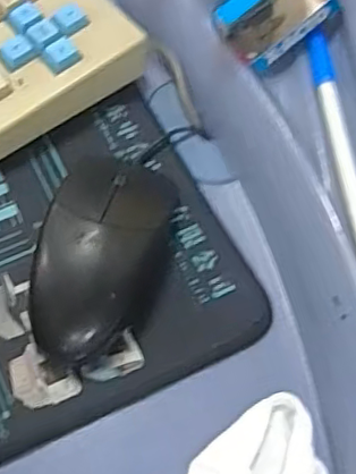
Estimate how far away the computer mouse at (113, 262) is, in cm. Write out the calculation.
Edge pixels: (125, 159), (73, 368)
Actual size ≈ 10.7 cm
Size in pixels = √((125 − 73)² + (368 − 159)²) = 215 px
Focal length ≈ 670 px
Distance = focal length × actual size ÷ size in pixels = 670 × 10.7 ÷ 215 = 33.3 cm
